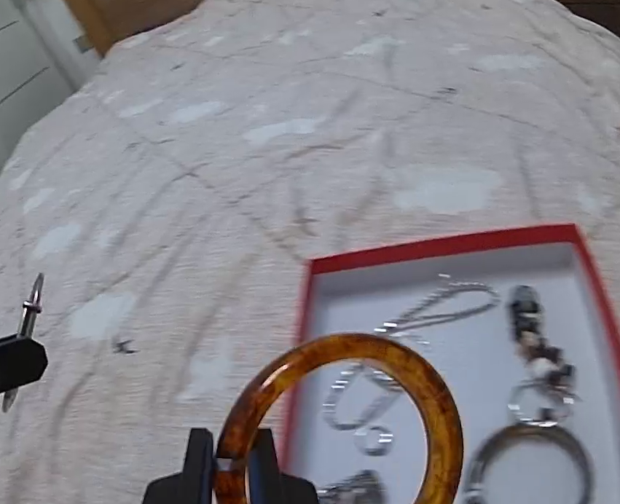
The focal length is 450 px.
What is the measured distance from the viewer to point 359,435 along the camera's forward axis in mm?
256

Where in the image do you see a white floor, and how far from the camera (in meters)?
(480, 392), 0.251 meters

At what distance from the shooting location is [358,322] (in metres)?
0.317

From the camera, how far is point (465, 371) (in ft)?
0.869

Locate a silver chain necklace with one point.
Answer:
(441, 304)

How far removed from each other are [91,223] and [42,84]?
1580 millimetres

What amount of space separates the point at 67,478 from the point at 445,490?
311 mm

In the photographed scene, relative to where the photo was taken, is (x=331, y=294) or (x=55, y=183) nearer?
(x=331, y=294)

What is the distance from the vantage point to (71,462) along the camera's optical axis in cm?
29.4

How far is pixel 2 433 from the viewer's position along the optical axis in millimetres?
338

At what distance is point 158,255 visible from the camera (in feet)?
1.497

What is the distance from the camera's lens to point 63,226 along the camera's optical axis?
61.6 cm

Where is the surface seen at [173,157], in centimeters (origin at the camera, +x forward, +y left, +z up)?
(65.0, 20.2, 14.8)

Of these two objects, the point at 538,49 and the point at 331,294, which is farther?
the point at 538,49

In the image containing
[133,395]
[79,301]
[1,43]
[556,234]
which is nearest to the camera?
[556,234]

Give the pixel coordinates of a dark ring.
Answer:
[536, 475]

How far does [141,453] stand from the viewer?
0.932ft

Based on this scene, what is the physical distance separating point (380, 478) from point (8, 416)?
0.365m

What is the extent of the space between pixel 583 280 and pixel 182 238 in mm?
381

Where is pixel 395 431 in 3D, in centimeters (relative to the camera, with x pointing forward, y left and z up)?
(25.1, -5.5, -10.5)
